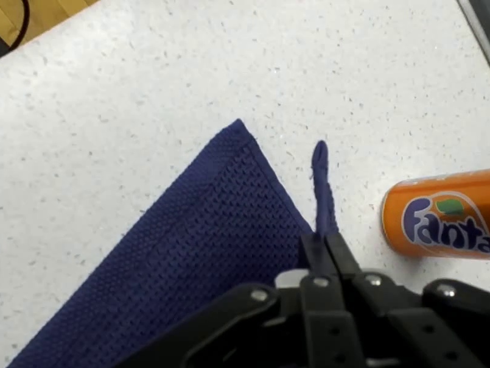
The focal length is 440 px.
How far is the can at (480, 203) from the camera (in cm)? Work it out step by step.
Actual size ~ 5.3 cm
Edge pixels: (480, 170), (480, 258)
Apparent size = 258 - 170 = 88 px
Distance from the camera = focal length * actual size / apparent size = 440 * 5.3 / 88 = 26.5 cm
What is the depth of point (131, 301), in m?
0.240
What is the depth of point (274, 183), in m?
0.283
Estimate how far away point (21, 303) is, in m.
0.217
